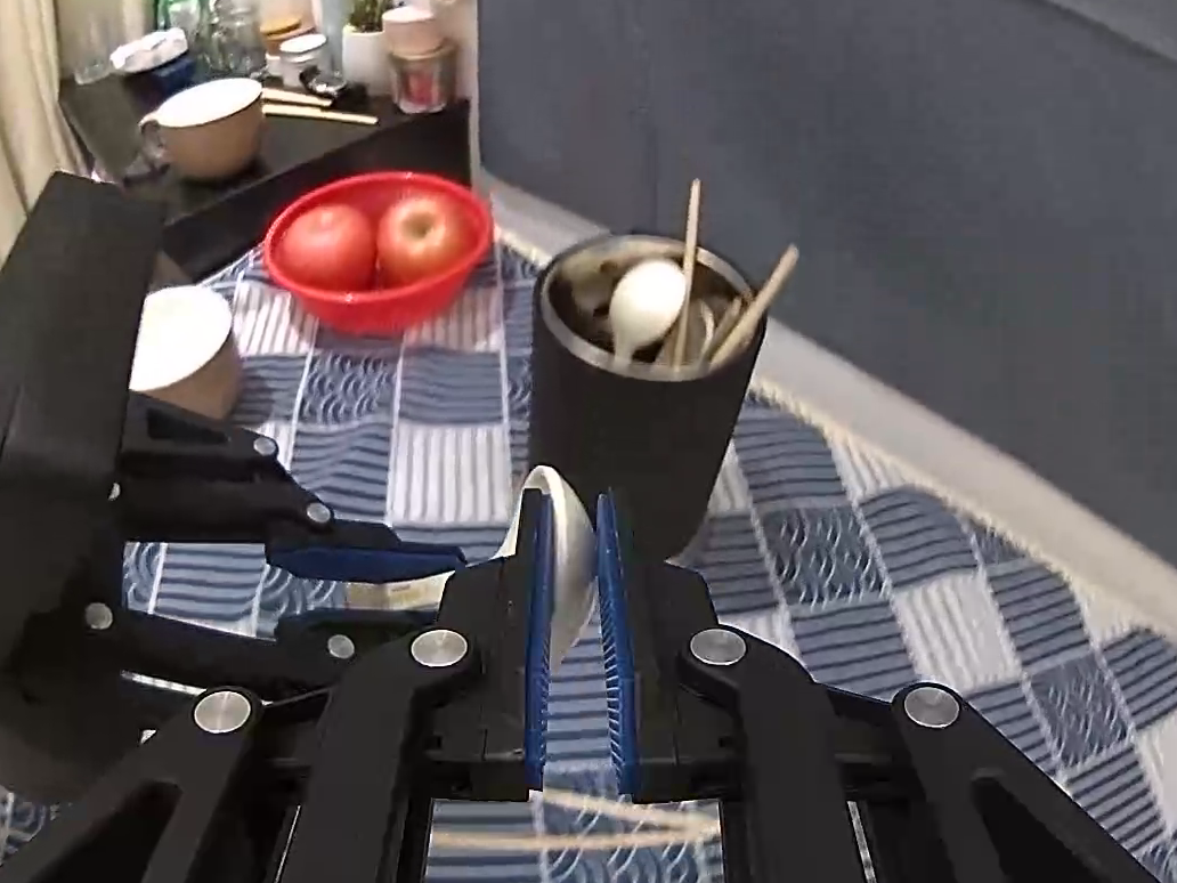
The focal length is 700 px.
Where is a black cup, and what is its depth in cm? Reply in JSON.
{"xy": [640, 431], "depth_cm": 30.1}
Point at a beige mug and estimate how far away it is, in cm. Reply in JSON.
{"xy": [209, 127], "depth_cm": 53.2}
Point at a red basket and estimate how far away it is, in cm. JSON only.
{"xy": [374, 313], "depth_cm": 49.2}
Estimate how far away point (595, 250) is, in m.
0.350
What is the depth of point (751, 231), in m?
0.529
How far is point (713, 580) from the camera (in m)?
0.384
